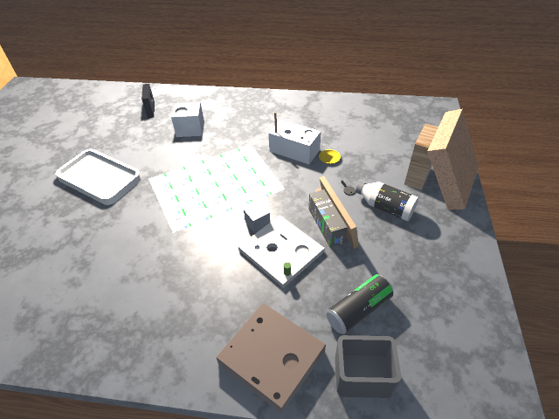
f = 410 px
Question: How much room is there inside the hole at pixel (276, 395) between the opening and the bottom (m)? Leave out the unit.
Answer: 0.014

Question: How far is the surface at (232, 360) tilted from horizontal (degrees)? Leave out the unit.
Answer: 0

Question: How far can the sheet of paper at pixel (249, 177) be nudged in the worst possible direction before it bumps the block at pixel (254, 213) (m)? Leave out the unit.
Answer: 0.045

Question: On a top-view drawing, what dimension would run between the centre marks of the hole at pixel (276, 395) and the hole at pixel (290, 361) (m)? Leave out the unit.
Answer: 0.063

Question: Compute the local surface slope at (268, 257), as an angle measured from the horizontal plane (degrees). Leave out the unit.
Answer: 0

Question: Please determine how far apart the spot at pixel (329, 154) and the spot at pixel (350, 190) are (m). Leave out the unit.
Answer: 0.147

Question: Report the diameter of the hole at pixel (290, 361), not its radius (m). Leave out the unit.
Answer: 0.028

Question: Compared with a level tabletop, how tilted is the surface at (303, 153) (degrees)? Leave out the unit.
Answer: 90

